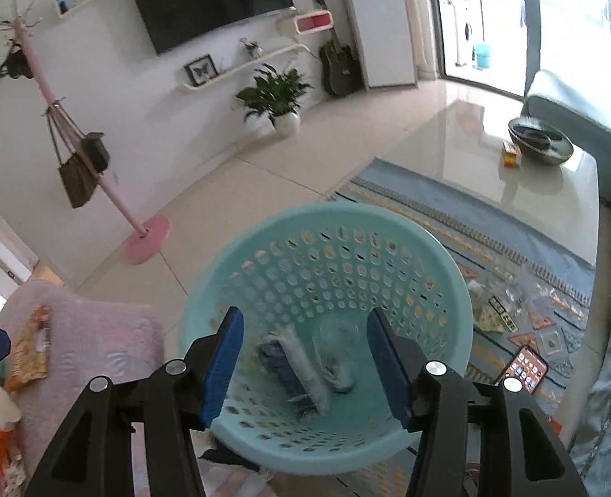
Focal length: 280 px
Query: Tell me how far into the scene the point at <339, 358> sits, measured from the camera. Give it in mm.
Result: 347 mm
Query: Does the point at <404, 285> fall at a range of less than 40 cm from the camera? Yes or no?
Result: yes
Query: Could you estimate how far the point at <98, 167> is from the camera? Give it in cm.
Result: 105.4 cm
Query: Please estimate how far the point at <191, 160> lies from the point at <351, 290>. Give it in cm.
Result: 163.1 cm
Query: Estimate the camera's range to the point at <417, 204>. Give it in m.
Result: 0.614 m
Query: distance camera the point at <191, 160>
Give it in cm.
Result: 164.1 cm
